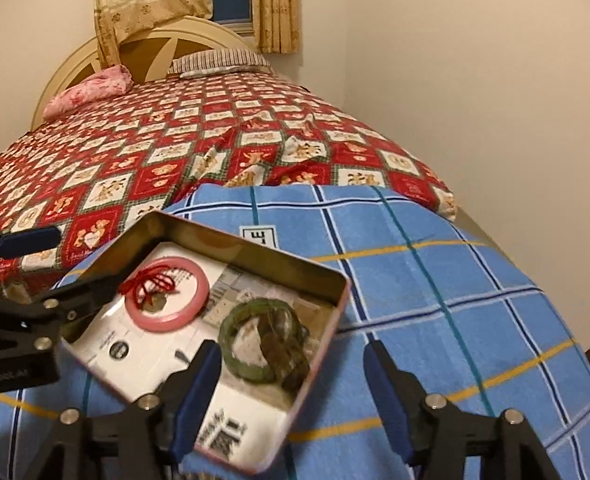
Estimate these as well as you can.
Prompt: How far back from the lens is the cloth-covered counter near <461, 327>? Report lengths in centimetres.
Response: 20.7 cm

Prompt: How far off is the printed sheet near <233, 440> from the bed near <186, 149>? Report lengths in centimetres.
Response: 46.2 cm

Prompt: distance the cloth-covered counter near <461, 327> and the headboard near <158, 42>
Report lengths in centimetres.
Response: 223.1 cm

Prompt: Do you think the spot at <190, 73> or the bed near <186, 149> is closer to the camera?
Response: the bed near <186, 149>

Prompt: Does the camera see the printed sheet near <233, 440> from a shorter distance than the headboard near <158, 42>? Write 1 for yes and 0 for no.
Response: 1

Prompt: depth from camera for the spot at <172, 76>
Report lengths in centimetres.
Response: 166.1 cm

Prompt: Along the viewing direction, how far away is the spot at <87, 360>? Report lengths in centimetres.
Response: 17.1 cm

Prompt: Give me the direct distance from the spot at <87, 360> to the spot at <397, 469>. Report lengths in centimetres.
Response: 24.5 cm

